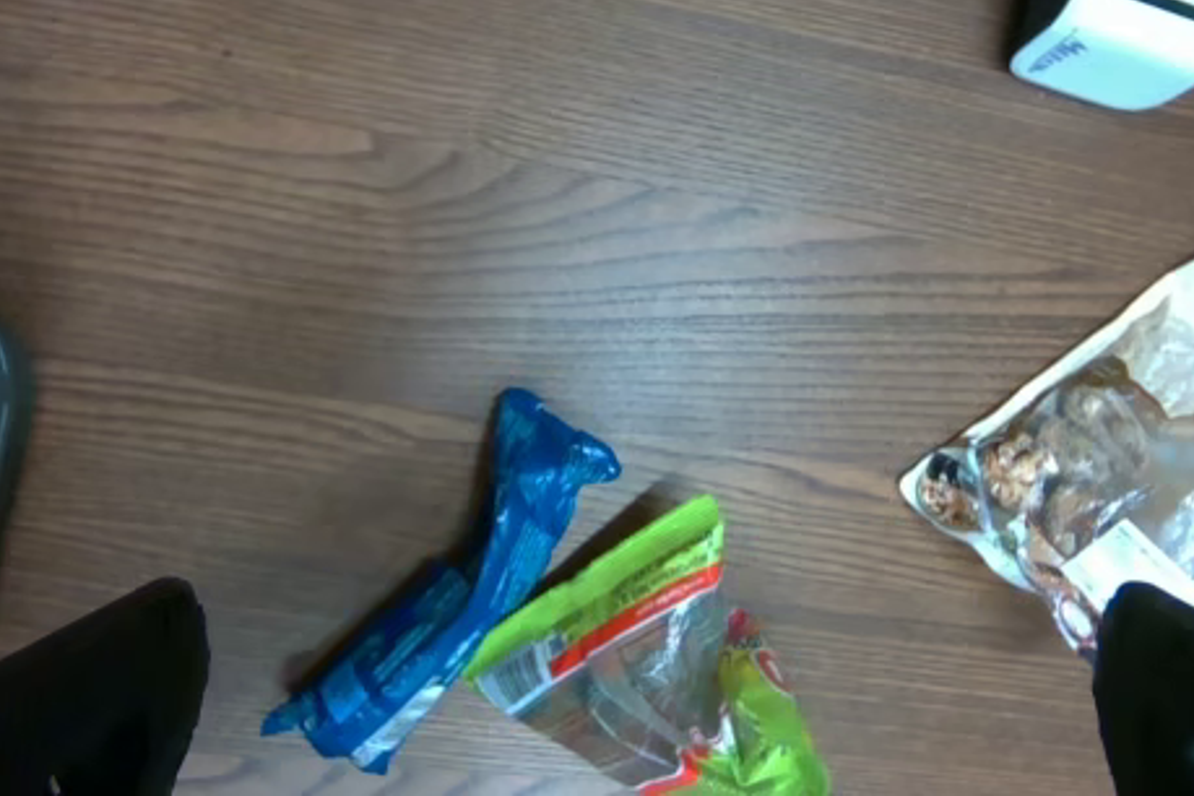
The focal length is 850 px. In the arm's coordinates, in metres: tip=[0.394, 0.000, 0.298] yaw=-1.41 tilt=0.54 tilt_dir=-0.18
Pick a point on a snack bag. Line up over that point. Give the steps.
Snack bag: at (625, 664)
Going straight down, the gripper lands at: (514, 437)
Offset right in the picture ≈ 0.045 m
Offset up in the picture ≈ -0.090 m
Picture right, in the arm's axes = (cos(yaw), sin(yaw)) = (cos(-1.41), sin(-1.41)) = (0.160, -0.987)
Picture up, in the arm's axes = (-sin(yaw), cos(yaw)) = (0.987, 0.160)
Move = offset right * picture right + offset up * picture up = 0.045 * (0.160, -0.987) + (-0.090) * (0.987, 0.160) = (-0.082, -0.059) m
Goal = tip + move = (0.394, 0.000) + (-0.082, -0.059) = (0.312, -0.059) m
Length of the move = sqrt((-0.082)^2 + (-0.059)^2) = 0.101 m
Lined up before the move (within 0.02 m)? 0.101 >= 0.02, so no
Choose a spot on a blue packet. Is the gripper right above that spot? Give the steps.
Blue packet: at (365, 701)
Going straight down, the gripper lands at: (514, 437)
Offset right in the picture ≈ -0.060 m
Offset up in the picture ≈ -0.106 m
Picture right, in the arm's axes = (cos(yaw), sin(yaw)) = (cos(-1.41), sin(-1.41)) = (0.160, -0.987)
Picture up, in the arm's axes = (-sin(yaw), cos(yaw)) = (0.987, 0.160)
Move = offset right * picture right + offset up * picture up = -0.060 * (0.160, -0.987) + (-0.106) * (0.987, 0.160) = (-0.114, 0.042) m
Goal = tip + move = (0.394, 0.000) + (-0.114, 0.042) = (0.280, 0.042) m
Length of the move = sqrt((-0.114)^2 + 0.042^2) = 0.121 m
Lined up (within 0.02 m)? 0.121 >= 0.02, so no
